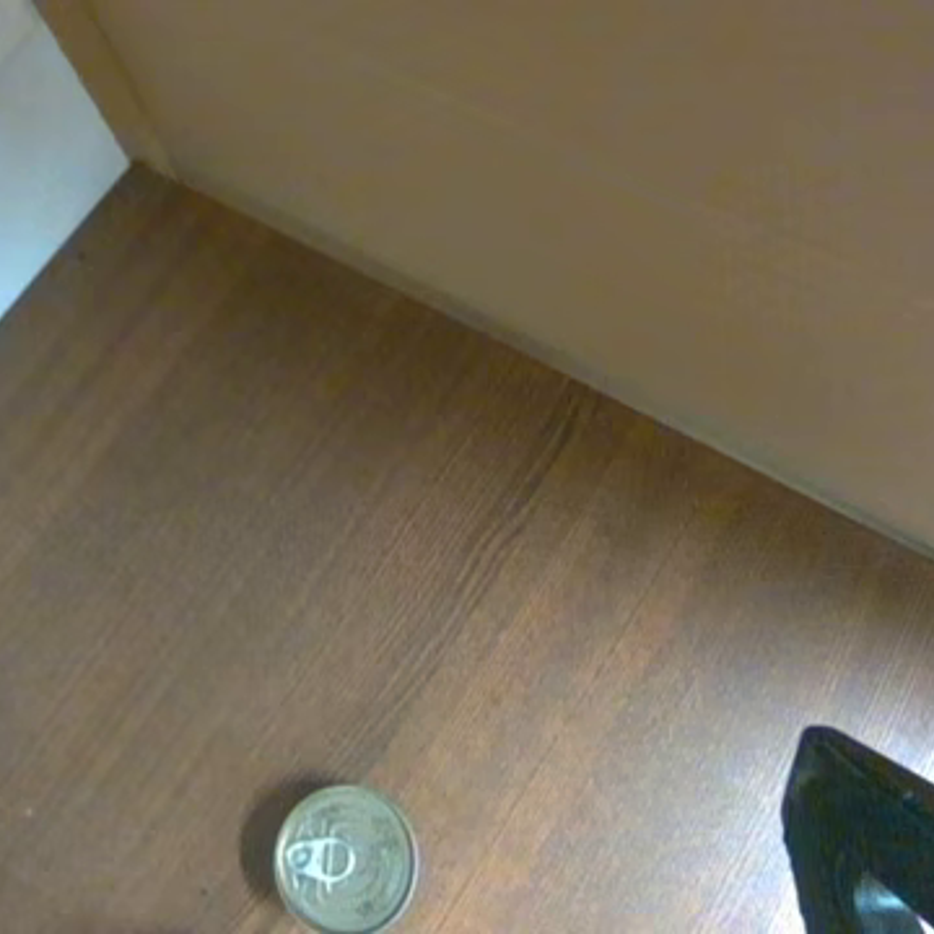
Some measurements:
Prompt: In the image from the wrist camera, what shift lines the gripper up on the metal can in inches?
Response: Left: 0.2 in and down: 11.9 in

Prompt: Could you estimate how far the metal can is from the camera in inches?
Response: 17.5 in

